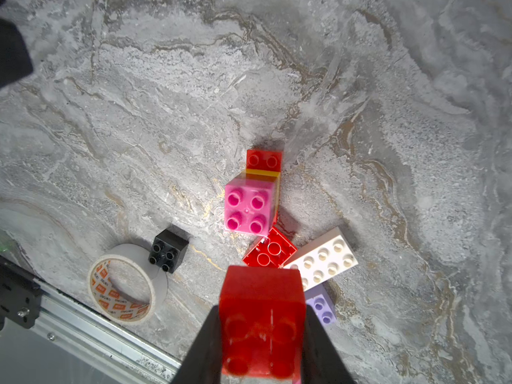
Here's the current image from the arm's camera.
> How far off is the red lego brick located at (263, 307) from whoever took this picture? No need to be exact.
8 centimetres.
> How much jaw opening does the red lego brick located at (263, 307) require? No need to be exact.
3 centimetres.
